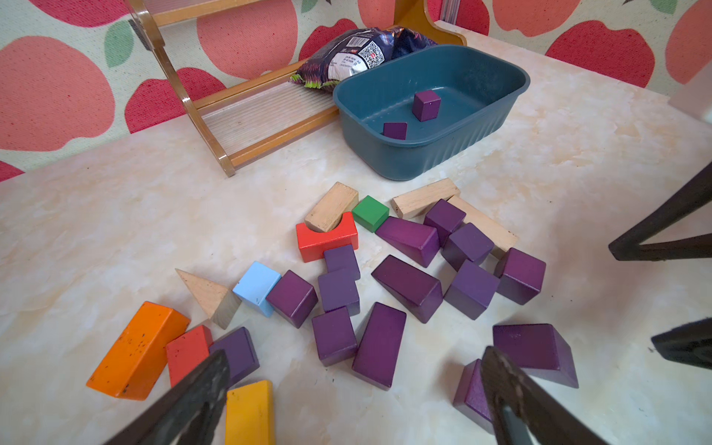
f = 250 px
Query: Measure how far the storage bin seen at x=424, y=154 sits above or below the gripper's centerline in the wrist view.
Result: Up by 22 millimeters
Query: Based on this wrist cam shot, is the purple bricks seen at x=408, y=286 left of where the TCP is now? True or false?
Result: False
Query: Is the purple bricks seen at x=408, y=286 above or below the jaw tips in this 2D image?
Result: Above
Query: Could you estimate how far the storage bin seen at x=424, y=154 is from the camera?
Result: 276 millimeters
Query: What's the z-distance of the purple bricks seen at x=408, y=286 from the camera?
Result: 217 millimeters
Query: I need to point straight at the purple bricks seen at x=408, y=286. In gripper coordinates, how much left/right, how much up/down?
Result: Right by 50 millimeters / down by 61 millimeters
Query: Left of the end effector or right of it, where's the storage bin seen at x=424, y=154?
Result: Right
